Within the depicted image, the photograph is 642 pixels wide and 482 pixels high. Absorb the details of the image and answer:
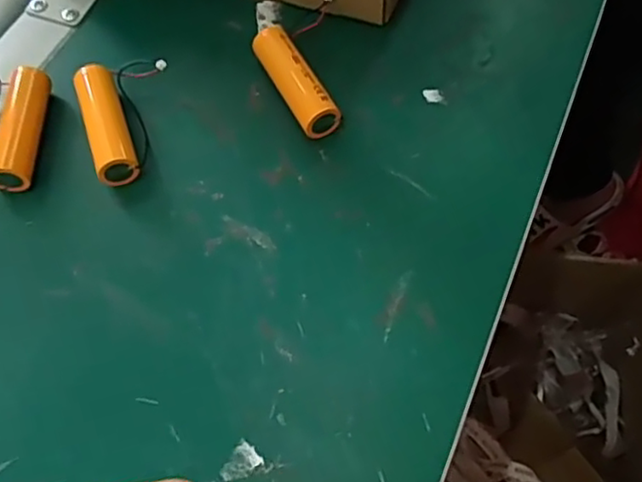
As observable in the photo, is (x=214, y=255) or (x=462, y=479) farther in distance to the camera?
(x=462, y=479)

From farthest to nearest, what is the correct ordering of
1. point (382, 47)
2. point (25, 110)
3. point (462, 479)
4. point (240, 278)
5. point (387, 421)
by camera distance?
point (462, 479) → point (382, 47) → point (25, 110) → point (240, 278) → point (387, 421)

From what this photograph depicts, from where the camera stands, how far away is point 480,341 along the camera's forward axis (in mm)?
301

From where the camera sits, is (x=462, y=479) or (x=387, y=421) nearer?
(x=387, y=421)

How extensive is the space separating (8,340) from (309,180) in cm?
16.9

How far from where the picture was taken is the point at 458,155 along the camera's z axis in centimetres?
35.3

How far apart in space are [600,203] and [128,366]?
944 millimetres

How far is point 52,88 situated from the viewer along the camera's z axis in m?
0.38

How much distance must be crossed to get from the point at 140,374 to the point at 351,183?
0.470 ft

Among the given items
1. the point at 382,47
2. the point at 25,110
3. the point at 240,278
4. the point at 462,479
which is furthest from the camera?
the point at 462,479

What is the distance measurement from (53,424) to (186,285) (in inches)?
3.41

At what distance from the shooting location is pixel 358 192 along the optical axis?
1.123 feet

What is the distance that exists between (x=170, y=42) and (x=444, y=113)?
0.17m

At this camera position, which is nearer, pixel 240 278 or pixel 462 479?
pixel 240 278

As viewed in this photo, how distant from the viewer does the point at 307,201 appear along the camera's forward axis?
1.120 feet

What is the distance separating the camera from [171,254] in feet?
1.08

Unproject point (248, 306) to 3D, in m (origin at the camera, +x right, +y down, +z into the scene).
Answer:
(-0.035, 0.031, 0.314)

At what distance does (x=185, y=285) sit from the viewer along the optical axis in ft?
1.05

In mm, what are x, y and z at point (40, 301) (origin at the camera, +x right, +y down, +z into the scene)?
(-140, 30, 323)

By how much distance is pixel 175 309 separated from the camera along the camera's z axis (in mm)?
315

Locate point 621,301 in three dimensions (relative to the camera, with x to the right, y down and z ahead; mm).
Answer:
(360, 73, 782)

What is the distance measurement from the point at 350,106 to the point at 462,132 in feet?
0.21

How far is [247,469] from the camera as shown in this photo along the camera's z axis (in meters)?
0.28
